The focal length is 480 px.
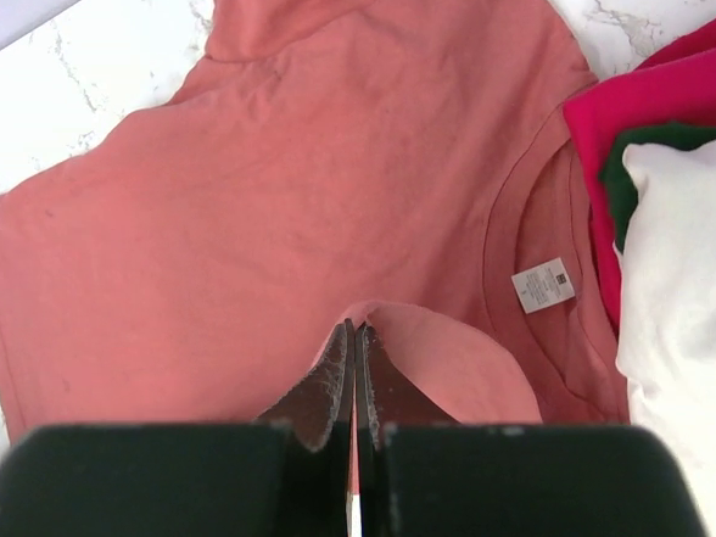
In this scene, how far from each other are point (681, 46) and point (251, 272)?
31.7 centimetres

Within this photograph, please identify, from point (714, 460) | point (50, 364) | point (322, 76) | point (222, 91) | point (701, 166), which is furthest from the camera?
point (50, 364)

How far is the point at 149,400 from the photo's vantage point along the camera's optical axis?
1.458ft

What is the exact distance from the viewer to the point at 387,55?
0.33 metres

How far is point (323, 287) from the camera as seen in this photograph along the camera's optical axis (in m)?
0.36

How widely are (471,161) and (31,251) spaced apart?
45.2cm

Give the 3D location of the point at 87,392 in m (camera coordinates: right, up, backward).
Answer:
(-0.273, -0.125, -0.477)

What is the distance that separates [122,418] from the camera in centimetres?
46.0

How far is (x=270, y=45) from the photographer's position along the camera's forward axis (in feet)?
1.19

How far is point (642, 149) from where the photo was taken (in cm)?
18.0

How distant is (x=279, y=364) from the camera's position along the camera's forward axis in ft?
1.26

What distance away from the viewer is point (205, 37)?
0.39 m

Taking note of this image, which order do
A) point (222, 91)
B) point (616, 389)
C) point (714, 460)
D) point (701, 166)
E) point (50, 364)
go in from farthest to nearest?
point (50, 364)
point (222, 91)
point (616, 389)
point (714, 460)
point (701, 166)

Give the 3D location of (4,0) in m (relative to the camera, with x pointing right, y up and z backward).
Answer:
(-0.311, 0.236, -0.419)

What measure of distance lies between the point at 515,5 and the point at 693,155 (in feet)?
0.57

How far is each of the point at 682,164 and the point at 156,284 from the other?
0.40 m

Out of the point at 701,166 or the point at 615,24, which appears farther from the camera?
the point at 615,24

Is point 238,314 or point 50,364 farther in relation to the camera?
point 50,364

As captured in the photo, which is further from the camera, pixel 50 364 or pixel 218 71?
pixel 50 364

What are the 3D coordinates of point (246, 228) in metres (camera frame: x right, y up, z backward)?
(-0.090, 0.032, -0.385)

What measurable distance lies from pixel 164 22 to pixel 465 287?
1.085ft

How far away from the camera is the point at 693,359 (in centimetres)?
17.9

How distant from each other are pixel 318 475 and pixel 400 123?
1.014 ft
